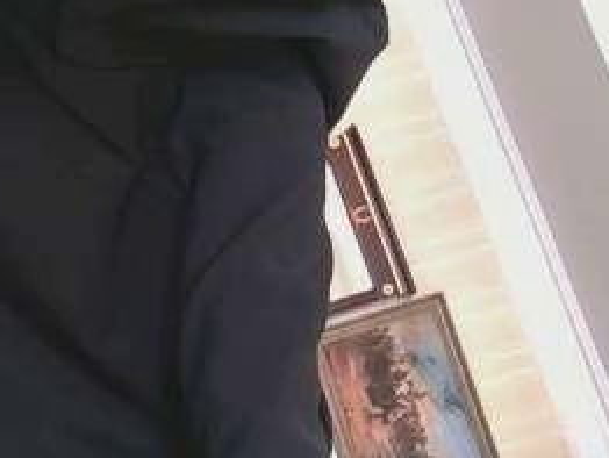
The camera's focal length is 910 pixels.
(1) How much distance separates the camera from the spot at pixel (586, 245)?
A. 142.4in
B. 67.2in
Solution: A
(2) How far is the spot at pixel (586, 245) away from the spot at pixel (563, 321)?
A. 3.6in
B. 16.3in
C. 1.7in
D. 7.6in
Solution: B
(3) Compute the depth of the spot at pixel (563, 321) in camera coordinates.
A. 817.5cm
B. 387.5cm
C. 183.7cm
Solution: B
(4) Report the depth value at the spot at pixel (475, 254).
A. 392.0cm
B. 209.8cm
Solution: A
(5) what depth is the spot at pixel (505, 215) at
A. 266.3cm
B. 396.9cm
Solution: B
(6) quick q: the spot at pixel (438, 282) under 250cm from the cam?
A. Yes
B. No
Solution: B
